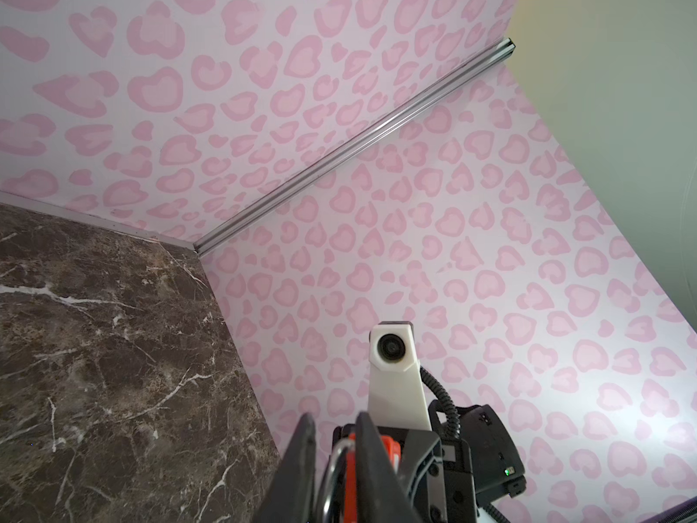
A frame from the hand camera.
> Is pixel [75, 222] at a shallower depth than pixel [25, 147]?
no
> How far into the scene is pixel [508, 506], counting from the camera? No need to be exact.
Close to 682 mm.
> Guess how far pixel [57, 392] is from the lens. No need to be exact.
It's 323 mm away.
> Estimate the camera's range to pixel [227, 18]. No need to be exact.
373 mm.
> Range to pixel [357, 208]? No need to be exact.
I'd estimate 792 mm.
